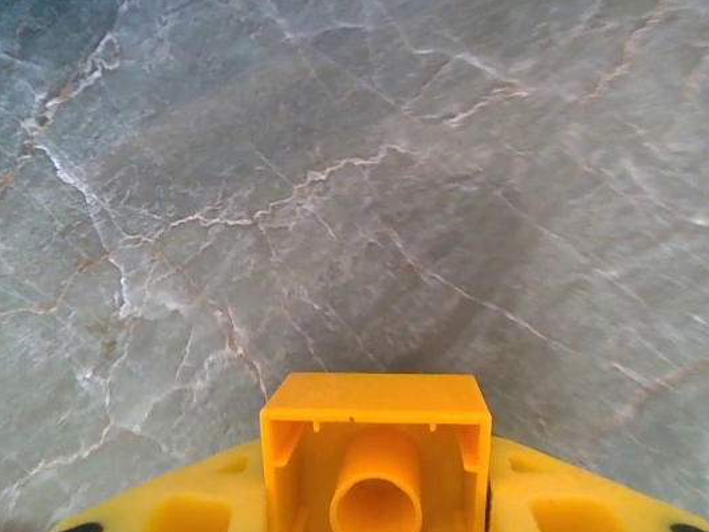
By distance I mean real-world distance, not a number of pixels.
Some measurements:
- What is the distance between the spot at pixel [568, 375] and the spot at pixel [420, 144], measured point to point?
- 5.2 centimetres
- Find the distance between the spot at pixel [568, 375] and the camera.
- 9.7 centimetres
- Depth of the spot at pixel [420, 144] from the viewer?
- 9.9 centimetres
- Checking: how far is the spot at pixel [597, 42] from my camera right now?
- 9.3 centimetres
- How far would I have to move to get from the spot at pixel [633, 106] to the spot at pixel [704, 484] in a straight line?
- 7.2 centimetres
